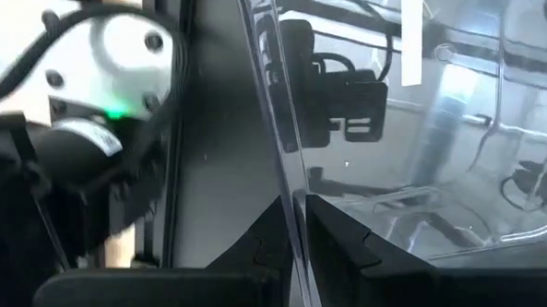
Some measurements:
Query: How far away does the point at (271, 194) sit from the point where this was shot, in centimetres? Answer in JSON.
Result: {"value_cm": 19.1}
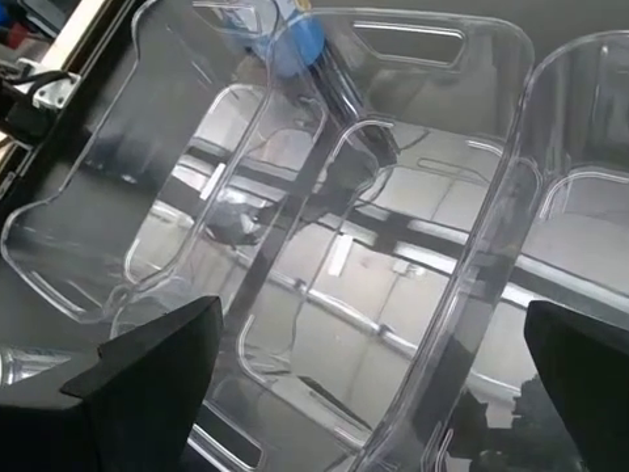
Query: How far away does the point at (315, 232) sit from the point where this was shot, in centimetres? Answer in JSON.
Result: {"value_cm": 35.0}
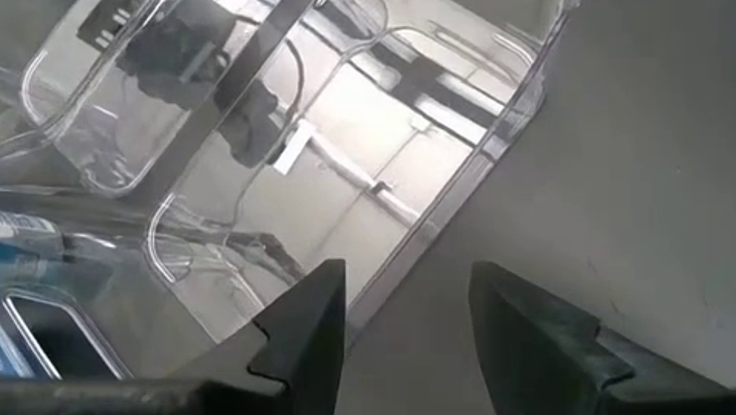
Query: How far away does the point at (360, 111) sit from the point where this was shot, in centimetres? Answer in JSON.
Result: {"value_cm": 28.6}
